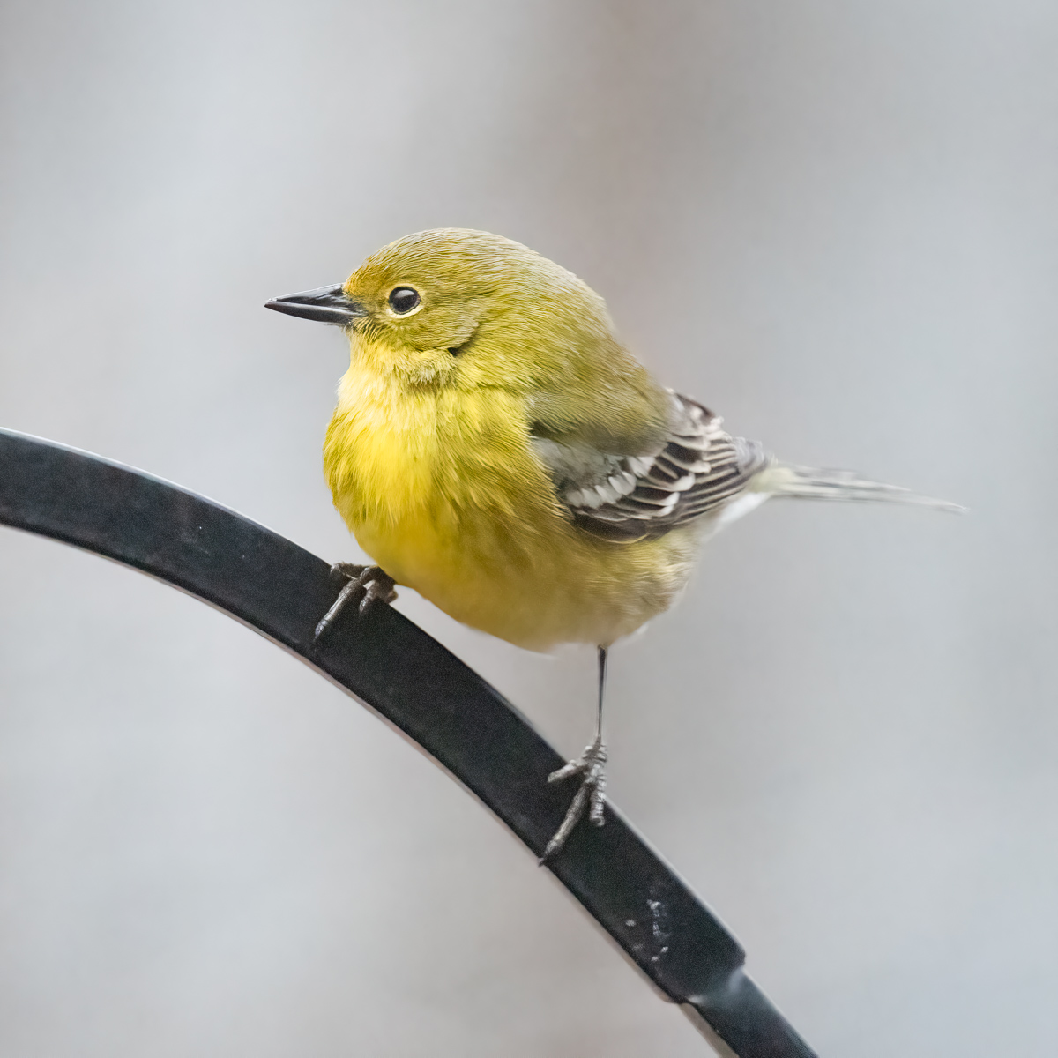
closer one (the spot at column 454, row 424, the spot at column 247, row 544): The spot at column 247, row 544.
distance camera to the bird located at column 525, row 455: 20.6 cm.
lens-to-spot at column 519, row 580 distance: 20.2 cm.
